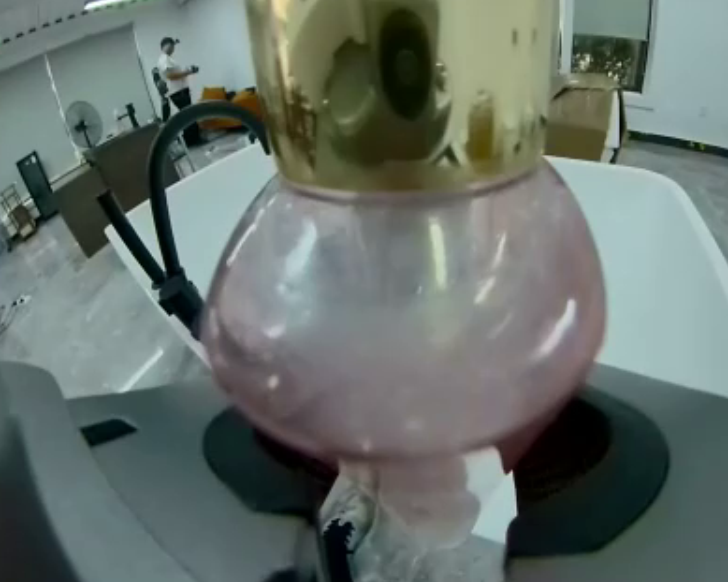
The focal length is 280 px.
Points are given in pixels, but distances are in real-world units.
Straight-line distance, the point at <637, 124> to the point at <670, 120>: 0.334 m.
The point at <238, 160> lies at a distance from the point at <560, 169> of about 1.113 m.
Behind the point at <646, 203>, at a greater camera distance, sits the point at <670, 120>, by 0.825 m.
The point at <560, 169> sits 0.521 m from the camera.
